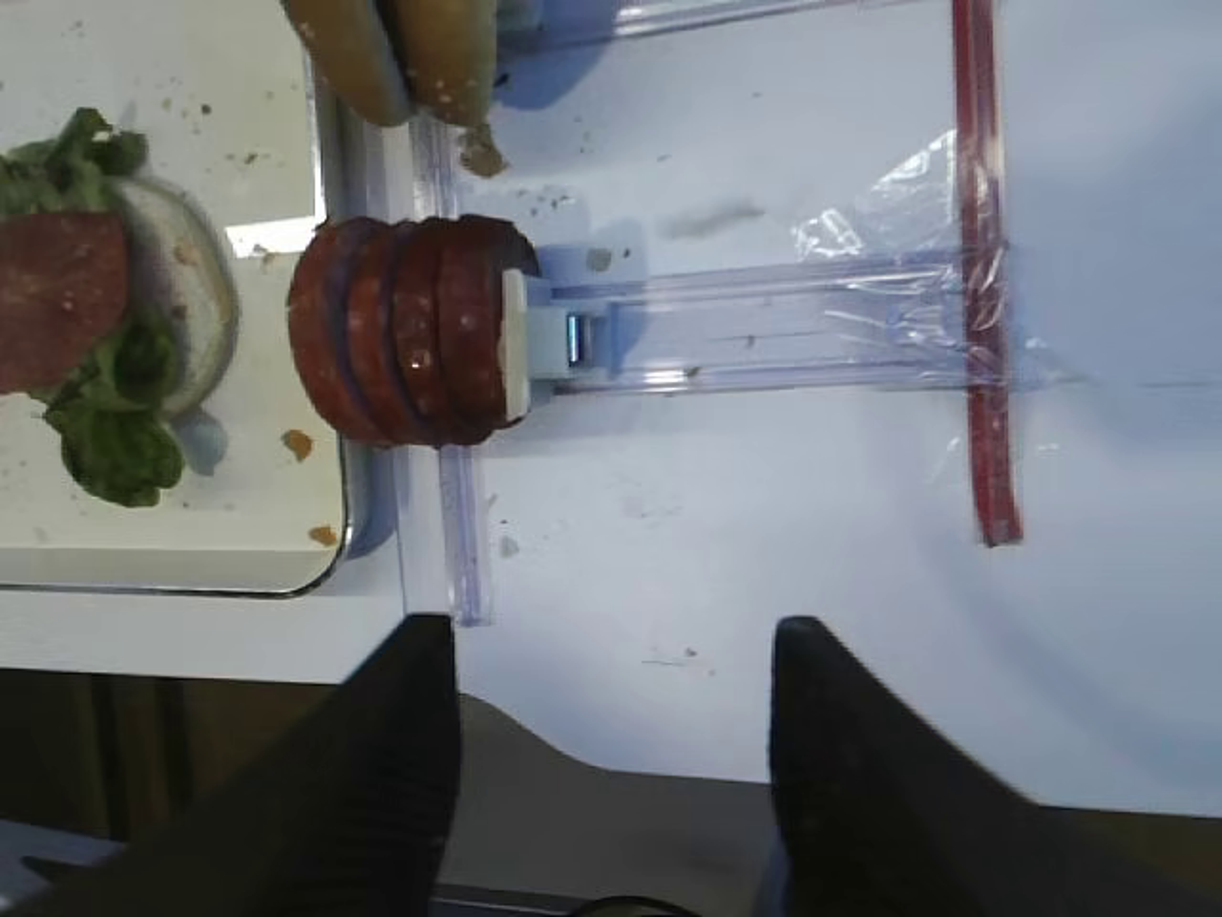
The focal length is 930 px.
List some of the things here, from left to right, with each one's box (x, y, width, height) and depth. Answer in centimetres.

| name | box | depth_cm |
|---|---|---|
| red salami slice | [0, 214, 128, 181] | 30.7 |
| white metal tray | [0, 0, 361, 594] | 32.2 |
| green lettuce leaf | [0, 109, 147, 109] | 31.9 |
| green lettuce leaf | [44, 399, 141, 109] | 30.7 |
| green lettuce leaf | [76, 309, 103, 102] | 30.8 |
| bread bun | [111, 180, 126, 236] | 31.8 |
| bread bun | [283, 0, 128, 126] | 22.1 |
| red salami slice | [288, 218, 103, 227] | 24.5 |
| red salami slice | [348, 224, 89, 221] | 24.5 |
| bread bun | [384, 0, 114, 128] | 22.7 |
| red salami slice | [393, 218, 100, 227] | 24.7 |
| red salami slice | [437, 216, 103, 212] | 24.6 |
| red tape strip | [953, 0, 70, 546] | 25.6 |

